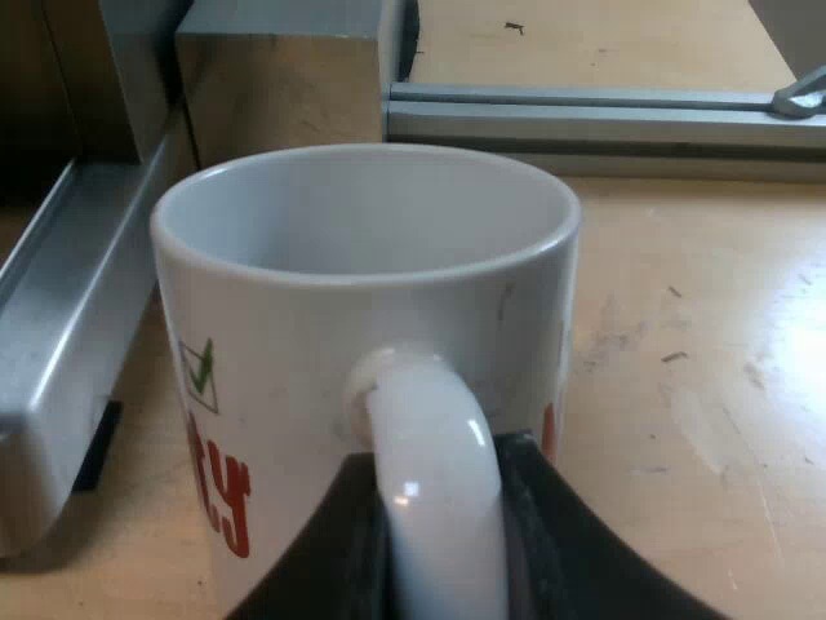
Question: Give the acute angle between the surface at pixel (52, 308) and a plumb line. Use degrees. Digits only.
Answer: 80

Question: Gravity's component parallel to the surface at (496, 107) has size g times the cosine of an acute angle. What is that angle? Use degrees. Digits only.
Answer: 87

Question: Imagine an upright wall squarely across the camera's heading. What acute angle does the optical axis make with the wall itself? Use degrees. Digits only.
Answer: 48

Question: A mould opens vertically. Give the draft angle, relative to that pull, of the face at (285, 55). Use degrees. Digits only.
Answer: 2

